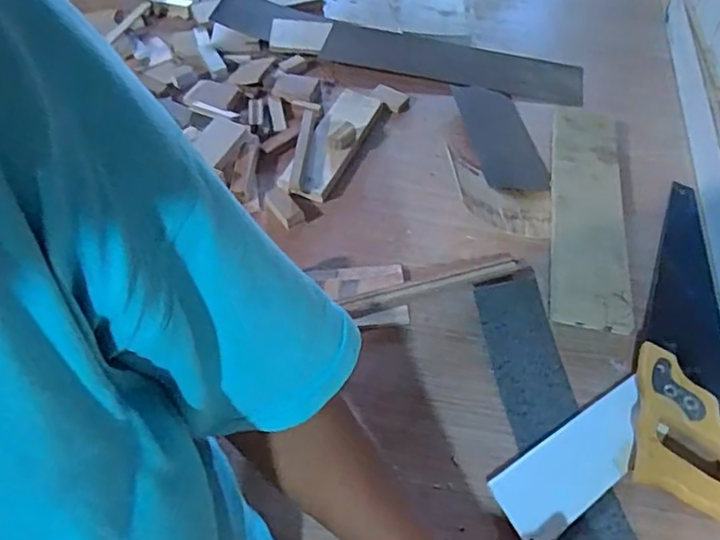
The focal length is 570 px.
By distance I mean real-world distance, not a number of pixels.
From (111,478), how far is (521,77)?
813 mm

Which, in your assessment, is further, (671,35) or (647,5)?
(647,5)

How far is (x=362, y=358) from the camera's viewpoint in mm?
577

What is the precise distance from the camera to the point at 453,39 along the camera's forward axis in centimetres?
91.7

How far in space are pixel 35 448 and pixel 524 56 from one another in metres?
0.893

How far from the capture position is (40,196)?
16.8cm

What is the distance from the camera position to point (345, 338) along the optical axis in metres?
0.322

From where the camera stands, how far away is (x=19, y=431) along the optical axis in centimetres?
18.2

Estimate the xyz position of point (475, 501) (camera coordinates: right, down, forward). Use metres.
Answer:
(0.100, 0.197, 0.489)

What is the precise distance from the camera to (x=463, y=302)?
0.597m

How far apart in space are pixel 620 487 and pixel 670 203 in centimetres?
39.2

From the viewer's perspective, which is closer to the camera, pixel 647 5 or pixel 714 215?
pixel 714 215

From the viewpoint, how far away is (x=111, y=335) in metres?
0.210

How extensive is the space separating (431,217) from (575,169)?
0.199 meters

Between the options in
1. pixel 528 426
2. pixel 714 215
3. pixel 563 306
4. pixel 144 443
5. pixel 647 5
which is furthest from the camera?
pixel 647 5

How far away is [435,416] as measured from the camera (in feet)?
1.759

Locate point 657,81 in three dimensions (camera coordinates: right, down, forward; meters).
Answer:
(0.476, -0.301, 0.849)

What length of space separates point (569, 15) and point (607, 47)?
0.355ft

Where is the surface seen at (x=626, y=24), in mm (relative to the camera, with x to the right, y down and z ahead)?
(477, -440, 952)

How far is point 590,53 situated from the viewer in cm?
88.9

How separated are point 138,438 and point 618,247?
0.562 meters

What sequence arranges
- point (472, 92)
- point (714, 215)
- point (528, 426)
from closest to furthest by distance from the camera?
point (528, 426), point (714, 215), point (472, 92)
